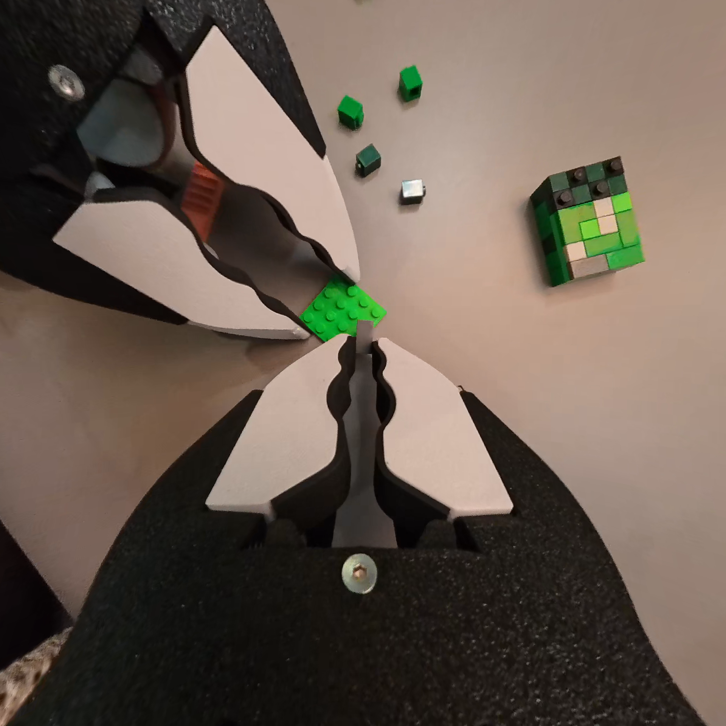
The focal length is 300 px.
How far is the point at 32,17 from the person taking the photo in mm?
60

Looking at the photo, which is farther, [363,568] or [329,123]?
[329,123]

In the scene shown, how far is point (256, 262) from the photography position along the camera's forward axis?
159 mm

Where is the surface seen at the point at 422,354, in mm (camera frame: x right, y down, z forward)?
(31, -4, 156)

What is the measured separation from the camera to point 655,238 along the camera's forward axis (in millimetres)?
152

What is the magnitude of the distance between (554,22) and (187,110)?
0.625 ft

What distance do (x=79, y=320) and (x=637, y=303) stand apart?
28.8 centimetres

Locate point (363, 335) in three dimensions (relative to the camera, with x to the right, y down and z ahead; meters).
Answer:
(0.000, -0.013, 0.143)

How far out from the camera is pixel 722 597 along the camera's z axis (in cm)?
15.2

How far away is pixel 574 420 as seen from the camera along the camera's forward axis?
154 mm

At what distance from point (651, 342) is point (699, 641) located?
15.1cm

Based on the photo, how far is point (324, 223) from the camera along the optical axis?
117 millimetres

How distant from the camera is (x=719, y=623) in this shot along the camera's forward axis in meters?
0.15

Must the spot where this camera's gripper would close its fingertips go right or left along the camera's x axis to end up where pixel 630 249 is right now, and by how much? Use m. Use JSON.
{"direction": "right", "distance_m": 0.120}

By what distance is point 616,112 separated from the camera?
152 mm

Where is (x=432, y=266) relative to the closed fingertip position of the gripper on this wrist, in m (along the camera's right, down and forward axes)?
(0.036, -0.040, 0.013)

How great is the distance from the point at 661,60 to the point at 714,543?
0.24 m

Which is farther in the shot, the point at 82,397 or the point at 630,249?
the point at 82,397

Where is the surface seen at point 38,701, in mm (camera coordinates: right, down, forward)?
(-43, 44, 40)

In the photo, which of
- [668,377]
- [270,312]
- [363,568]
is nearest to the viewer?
[363,568]

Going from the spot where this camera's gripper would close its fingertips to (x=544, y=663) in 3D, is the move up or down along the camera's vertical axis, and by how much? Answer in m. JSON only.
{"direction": "down", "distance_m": 0.050}

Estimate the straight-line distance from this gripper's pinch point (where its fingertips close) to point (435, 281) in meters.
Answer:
0.05

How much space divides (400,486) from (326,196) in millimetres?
101

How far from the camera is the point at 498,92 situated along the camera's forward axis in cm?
15.4

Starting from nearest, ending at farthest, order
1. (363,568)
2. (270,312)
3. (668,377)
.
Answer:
(363,568), (270,312), (668,377)

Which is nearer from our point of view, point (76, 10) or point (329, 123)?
point (76, 10)

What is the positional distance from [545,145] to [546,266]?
6.1cm
